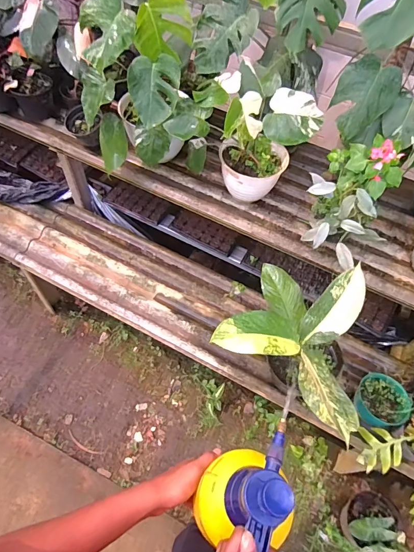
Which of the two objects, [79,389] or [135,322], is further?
[79,389]

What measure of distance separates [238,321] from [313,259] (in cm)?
36.7

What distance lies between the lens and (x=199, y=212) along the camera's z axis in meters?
1.159

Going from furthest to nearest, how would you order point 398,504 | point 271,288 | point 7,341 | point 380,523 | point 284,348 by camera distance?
point 7,341 > point 398,504 > point 380,523 > point 271,288 > point 284,348

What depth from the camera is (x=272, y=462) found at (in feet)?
1.405

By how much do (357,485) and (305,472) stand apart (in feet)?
0.700

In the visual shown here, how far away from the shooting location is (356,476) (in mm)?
1450

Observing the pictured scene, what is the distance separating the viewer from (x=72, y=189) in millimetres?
1454

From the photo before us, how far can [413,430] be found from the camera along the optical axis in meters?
1.074

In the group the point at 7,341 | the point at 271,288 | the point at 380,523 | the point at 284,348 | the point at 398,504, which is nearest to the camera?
the point at 284,348

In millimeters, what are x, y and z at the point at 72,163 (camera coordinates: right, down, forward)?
(-521, -437, 1384)

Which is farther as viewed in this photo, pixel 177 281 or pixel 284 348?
pixel 177 281

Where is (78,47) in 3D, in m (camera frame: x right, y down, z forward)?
(-0.396, -0.703, 1.097)

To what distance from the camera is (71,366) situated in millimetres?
1618

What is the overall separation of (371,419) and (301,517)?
1.921 ft

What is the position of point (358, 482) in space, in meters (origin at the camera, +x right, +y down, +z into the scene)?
(0.611, 0.833, 1.441)

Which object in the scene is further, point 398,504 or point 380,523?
point 398,504

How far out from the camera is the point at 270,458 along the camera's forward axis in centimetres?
43.2

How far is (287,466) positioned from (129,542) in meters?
0.645

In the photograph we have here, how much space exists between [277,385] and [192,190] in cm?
71.6

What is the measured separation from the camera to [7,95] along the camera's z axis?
1.268 metres

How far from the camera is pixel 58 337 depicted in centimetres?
167.2

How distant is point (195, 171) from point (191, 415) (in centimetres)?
100.7
